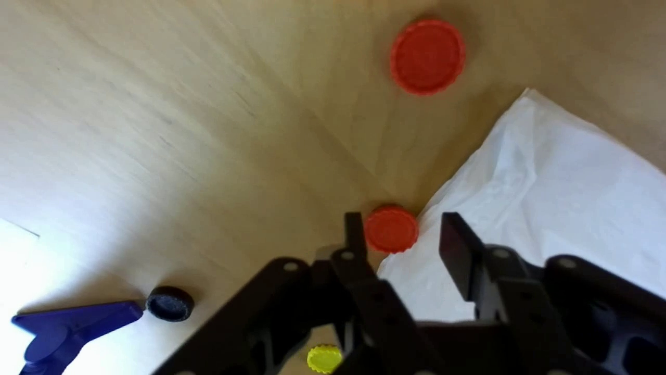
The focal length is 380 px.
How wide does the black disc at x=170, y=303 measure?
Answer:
~3.1 centimeters.
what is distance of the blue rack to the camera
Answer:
~26.5 centimeters.
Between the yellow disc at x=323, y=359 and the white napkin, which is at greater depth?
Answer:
The yellow disc.
